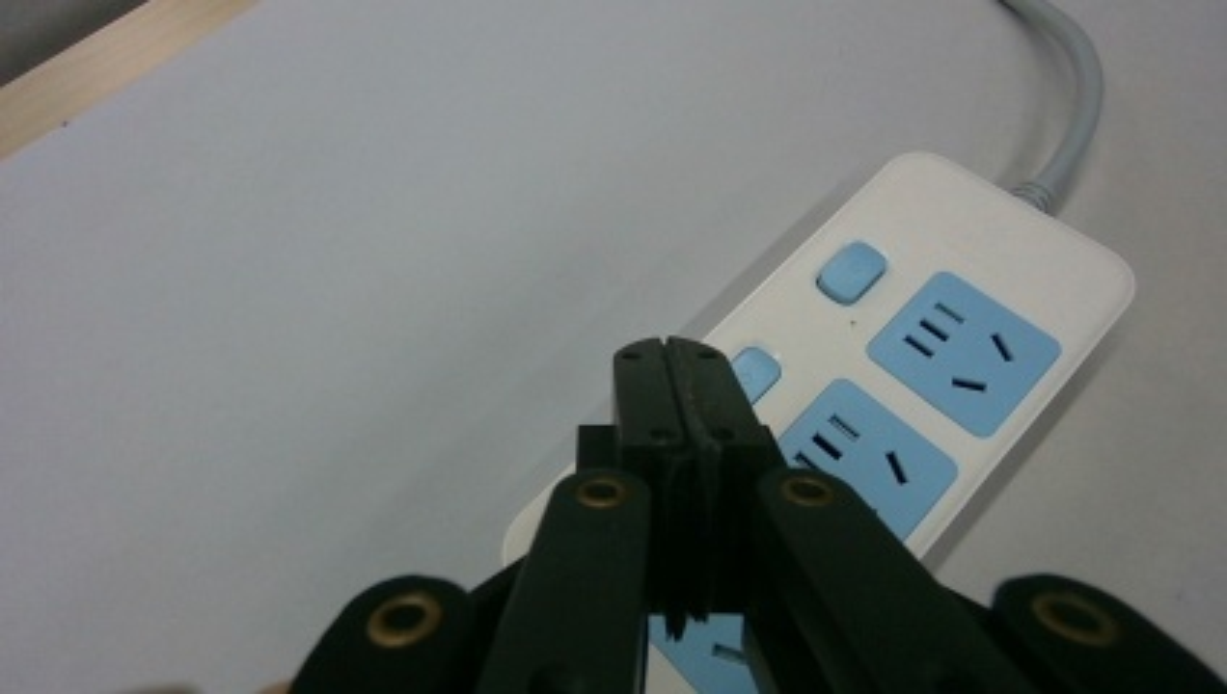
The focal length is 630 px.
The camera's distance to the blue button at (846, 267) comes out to 16.9 centimetres.
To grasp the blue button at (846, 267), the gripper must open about 1.2 centimetres.
